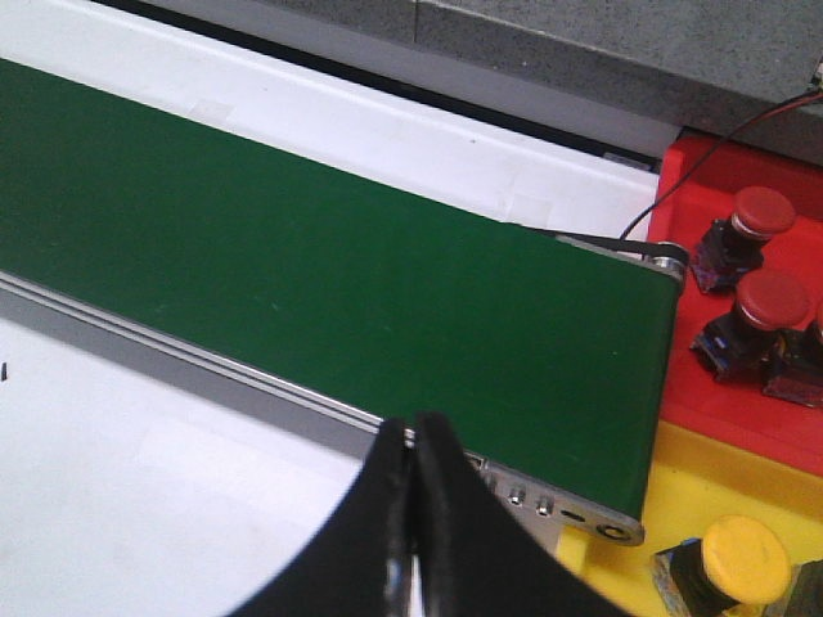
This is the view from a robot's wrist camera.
Q: Seen through the back of a slide of this image, which side holds the red tray seen at column 776, row 429, left or right?
A: left
Q: Seen from the camera, to align the gripper with the red button seen at column 773, row 301, should I move the red button seen at column 773, row 301 right or left?
A: left
Q: Pushing the red tray seen at column 776, row 429 from its right side in the image, would it travel toward the edge or the middle of the photo?
A: the middle
